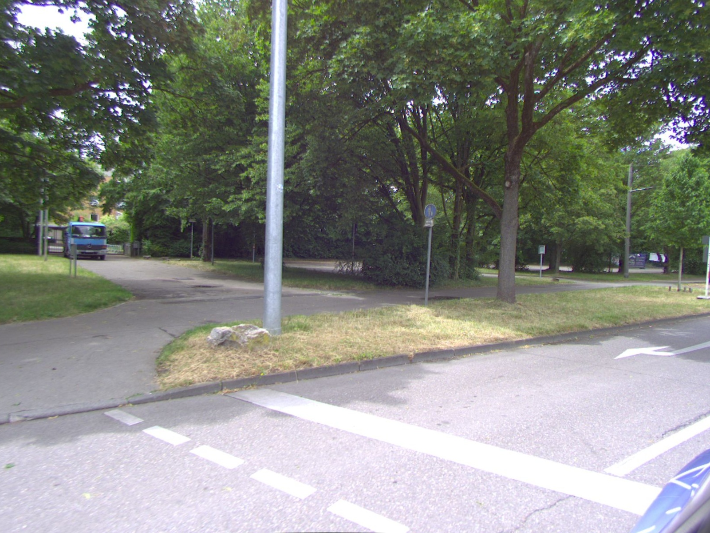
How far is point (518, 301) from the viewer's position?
1293 centimetres

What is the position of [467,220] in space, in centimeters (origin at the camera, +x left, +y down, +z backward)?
(-590, -234, -2355)

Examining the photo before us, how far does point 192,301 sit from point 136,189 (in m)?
27.2

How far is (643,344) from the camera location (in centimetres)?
899

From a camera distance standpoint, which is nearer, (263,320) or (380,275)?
(263,320)

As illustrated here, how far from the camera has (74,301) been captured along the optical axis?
32.5 ft

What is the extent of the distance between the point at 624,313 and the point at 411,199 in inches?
443

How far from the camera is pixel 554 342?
350 inches

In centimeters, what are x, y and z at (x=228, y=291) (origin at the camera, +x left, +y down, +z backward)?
(400, 75, -1369)

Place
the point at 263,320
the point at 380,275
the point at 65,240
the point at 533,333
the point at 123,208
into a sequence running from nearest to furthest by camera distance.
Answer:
the point at 263,320
the point at 533,333
the point at 380,275
the point at 65,240
the point at 123,208

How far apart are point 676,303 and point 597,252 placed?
1087 inches

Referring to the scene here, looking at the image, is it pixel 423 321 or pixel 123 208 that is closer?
pixel 423 321

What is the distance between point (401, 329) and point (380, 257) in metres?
11.1

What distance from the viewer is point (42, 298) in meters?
9.99

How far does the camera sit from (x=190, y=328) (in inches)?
292

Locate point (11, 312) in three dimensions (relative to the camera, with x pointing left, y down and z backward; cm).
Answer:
(673, 86, -828)

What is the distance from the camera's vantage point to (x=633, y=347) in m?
8.66

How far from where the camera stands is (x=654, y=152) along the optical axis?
39541 millimetres

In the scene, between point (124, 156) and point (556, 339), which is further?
point (124, 156)

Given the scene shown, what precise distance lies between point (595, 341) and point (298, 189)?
48.4 ft

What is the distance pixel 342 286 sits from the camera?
17599 mm

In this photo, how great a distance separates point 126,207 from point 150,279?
2235 centimetres

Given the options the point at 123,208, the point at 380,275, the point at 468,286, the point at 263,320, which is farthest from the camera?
the point at 123,208
